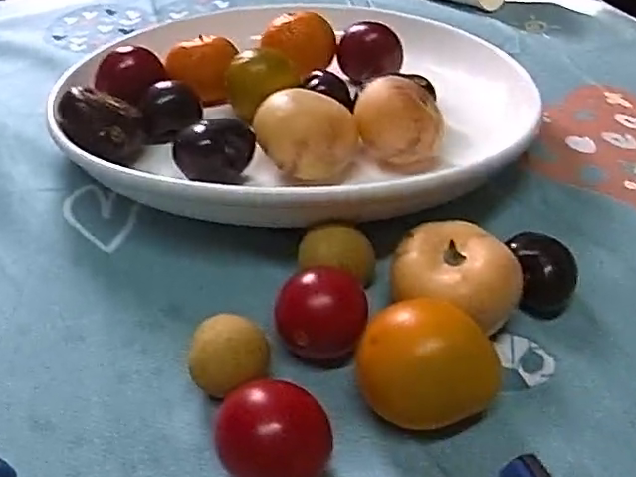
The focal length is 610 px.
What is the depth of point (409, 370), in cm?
16.6
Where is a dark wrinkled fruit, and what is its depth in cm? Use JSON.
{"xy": [107, 128], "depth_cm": 26.6}
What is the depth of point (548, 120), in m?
0.32
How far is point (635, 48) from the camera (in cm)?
39.0
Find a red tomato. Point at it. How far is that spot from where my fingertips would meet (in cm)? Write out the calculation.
Where the fingertips would meet: at (252, 444), depth ≈ 13.1 cm
Red tomato: at (274, 429), depth ≈ 15.4 cm
Forward = object depth − fingertip depth = 15.4 − 13.1 = 2.3 cm
Right of the fingertips ≈ 0.5 cm
Down from the fingertips ≈ 0.2 cm
Distance = √(forward² + right² + down²) = √(2.3² + 0.5² + 0.2²) = 2.4 cm
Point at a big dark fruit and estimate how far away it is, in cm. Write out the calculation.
Pixel: (213, 150)
Edge pixels: (173, 147), (254, 152)
Apparent size = √((254 − 173)² + (152 − 147)²) = 81 px
True size ≈ 3.4 cm
Depth = focal length × true size / apparent size = 610 × 3.4 / 81 = 25.6 cm
